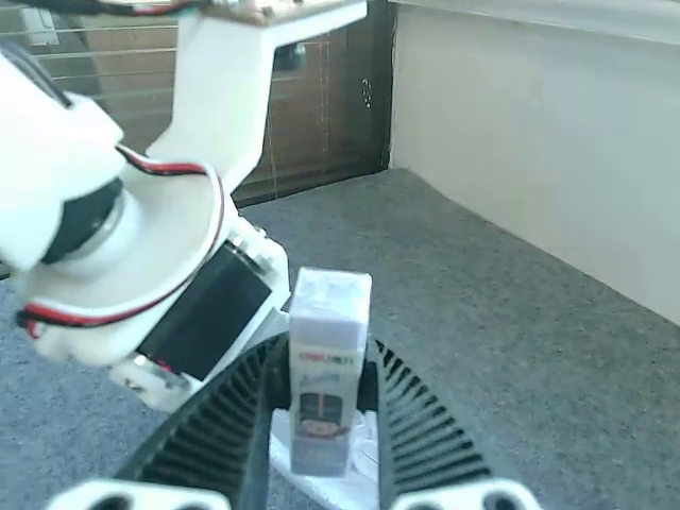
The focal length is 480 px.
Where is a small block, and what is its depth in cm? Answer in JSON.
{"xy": [327, 319], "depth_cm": 10.5}
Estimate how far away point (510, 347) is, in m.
0.441
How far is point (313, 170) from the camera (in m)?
0.772
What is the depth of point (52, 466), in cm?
33.6
